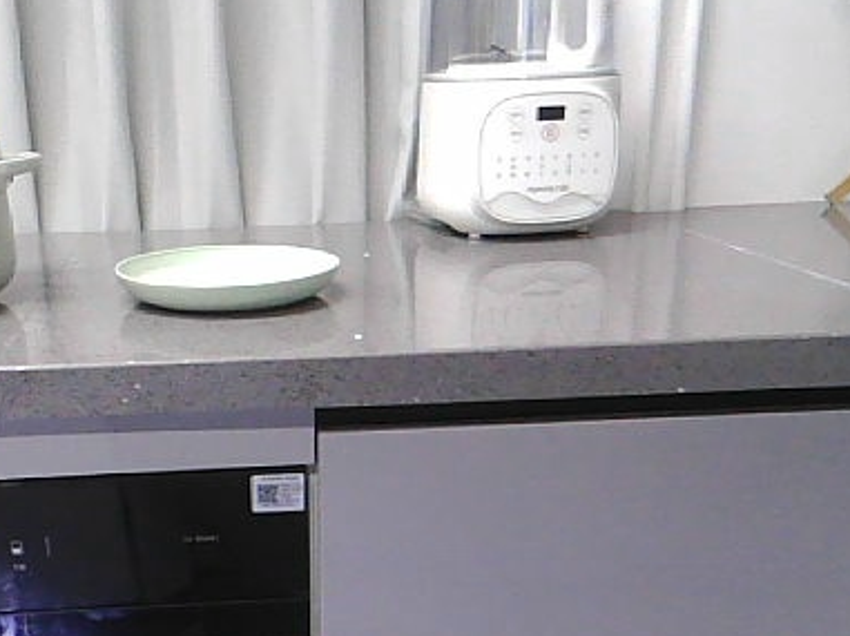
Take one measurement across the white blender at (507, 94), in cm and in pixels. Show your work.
Actual span ≈ 20.3 cm
Edges: (422, 94), (616, 94)
Apparent span = 616 − 422 = 194 px
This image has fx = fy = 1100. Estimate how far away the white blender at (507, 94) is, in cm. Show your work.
Distance = focal length × actual span ÷ apparent span = 1100 × 20.3 ÷ 194 = 115.1 cm
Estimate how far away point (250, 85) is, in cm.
132.6
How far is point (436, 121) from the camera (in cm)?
121.2
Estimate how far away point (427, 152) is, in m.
1.246
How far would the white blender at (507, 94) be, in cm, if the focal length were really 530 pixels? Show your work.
Distance = focal length × actual span ÷ apparent span = 530 × 20.3 ÷ 194 = 55.5 cm
